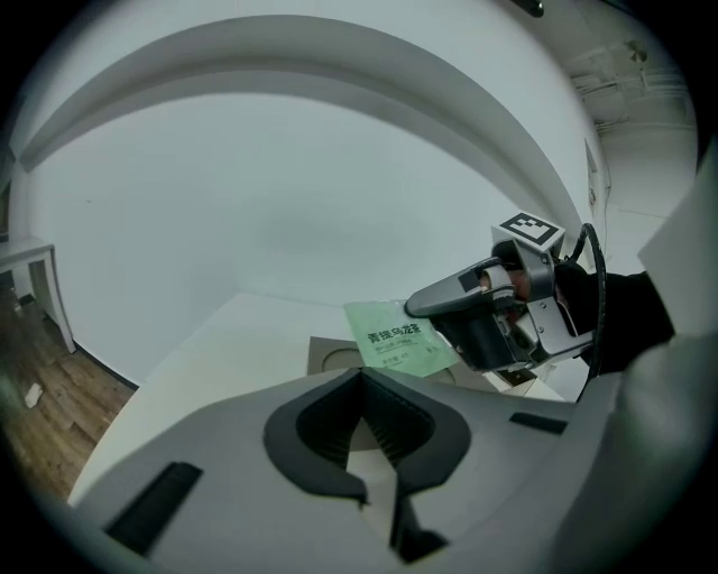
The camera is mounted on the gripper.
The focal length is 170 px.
**In terms of distance to the camera, which is greater: the green packet seen at (x=398, y=340) or the spot at (x=336, y=271)?
1) the green packet seen at (x=398, y=340)
2) the spot at (x=336, y=271)**
2

**the camera and the tray seen at (x=331, y=358) more than 30 centimetres apart?
1) Yes
2) No**
2

**Report the point-to-point distance between the tray seen at (x=331, y=358) and the green packet seen at (x=398, y=340).
1) 19.0 centimetres
2) 1.9 centimetres
3) 8.8 centimetres
4) 4.1 centimetres**
3

**Which is more close to camera, the spot at (x=215, y=240) or the spot at (x=254, y=325)?
1) the spot at (x=215, y=240)
2) the spot at (x=254, y=325)**
2

